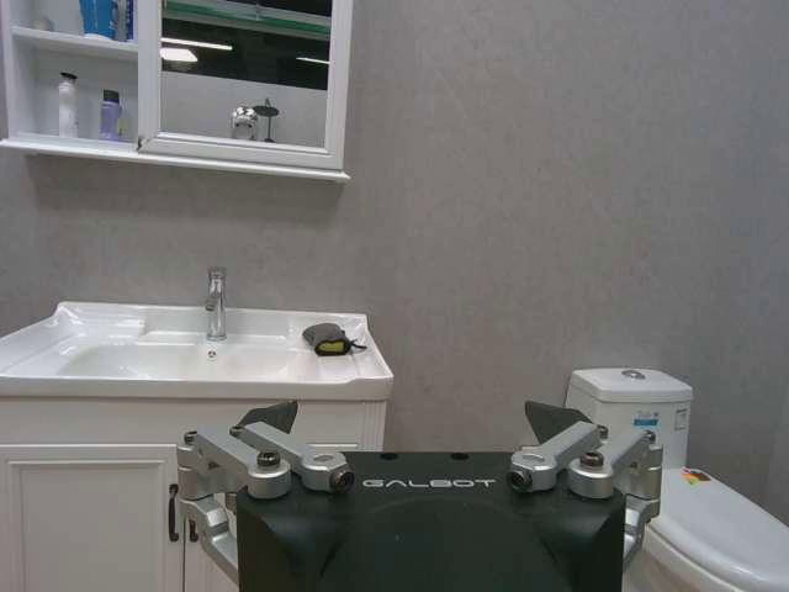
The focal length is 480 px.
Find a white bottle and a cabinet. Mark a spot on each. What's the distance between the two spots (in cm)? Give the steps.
White bottle: pixel (67, 105), depth ≈ 111.5 cm
Cabinet: pixel (339, 74), depth ≈ 116.2 cm
Gap in the image plane ≈ 64.0 cm
Depth gap = 116.2 - 111.5 = 4.7 cm
Total distance = √(gap in the image plane² + depth gap²) = √(64.0² + 4.7²) = 64.2 cm
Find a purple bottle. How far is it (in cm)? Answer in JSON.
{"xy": [110, 115], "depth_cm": 113.7}
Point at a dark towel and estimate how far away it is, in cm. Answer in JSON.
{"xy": [328, 337], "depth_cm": 120.0}
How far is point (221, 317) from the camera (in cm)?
124.9
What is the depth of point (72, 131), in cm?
114.3
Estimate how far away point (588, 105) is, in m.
1.406
